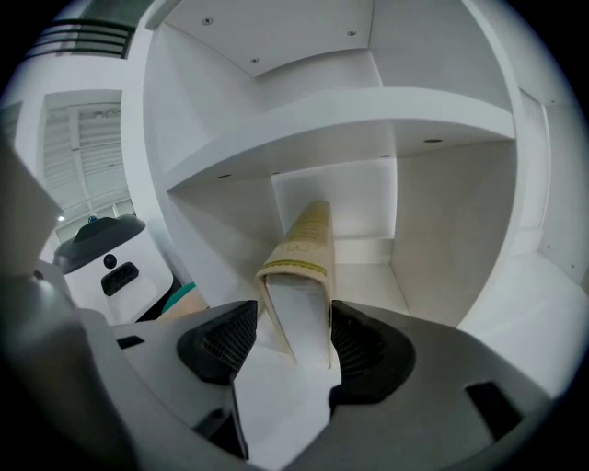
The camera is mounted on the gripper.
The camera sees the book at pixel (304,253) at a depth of 9 cm.
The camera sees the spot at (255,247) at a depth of 23 cm.
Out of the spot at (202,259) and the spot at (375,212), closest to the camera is the spot at (202,259).
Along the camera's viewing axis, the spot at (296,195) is 30 cm out.
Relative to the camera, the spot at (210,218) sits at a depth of 15 cm.
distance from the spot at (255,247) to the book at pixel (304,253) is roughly 16 cm
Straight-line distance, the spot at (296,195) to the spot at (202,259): 22 cm.
